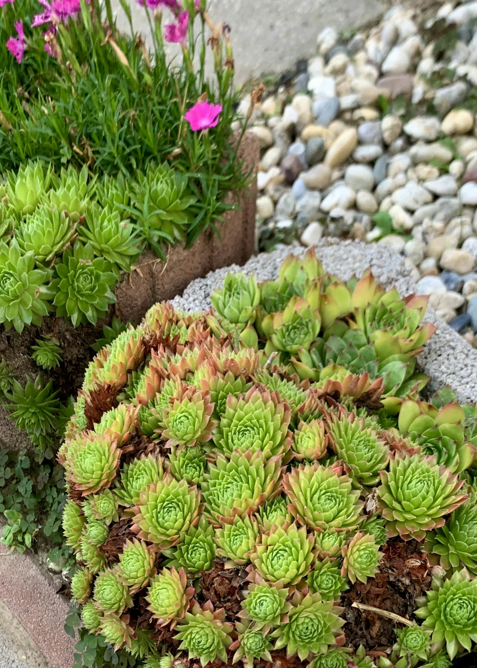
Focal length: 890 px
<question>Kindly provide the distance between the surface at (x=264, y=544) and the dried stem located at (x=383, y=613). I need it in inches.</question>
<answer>3.2 inches</answer>
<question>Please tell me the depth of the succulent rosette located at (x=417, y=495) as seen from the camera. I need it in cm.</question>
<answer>51.8 centimeters</answer>
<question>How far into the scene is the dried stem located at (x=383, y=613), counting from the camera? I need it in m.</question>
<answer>0.511 meters</answer>
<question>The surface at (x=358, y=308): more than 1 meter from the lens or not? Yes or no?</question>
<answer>no</answer>
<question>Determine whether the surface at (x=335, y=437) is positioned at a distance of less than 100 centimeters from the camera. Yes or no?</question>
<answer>yes</answer>
